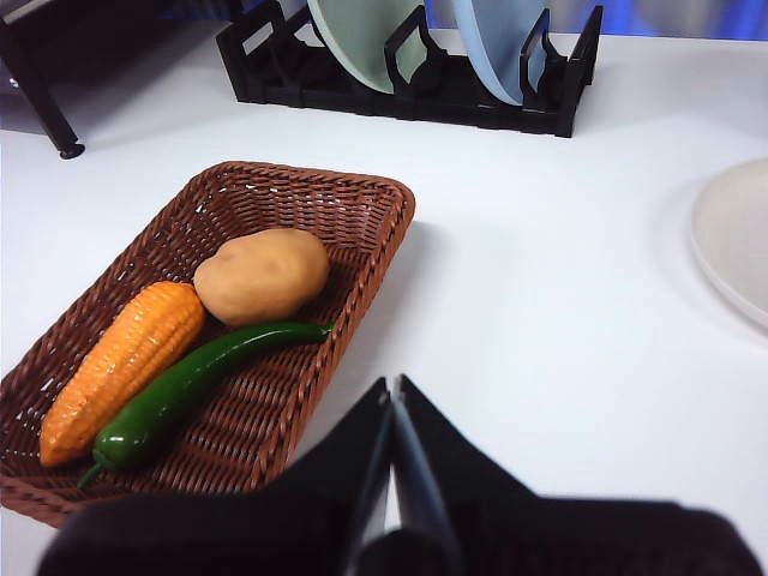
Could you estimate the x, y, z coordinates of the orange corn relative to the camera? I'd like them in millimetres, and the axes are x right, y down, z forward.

(-165, 49, 333)

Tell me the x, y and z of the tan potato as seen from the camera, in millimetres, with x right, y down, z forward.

(-87, -8, 355)

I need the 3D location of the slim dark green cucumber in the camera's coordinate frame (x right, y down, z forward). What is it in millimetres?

(-121, 63, 337)

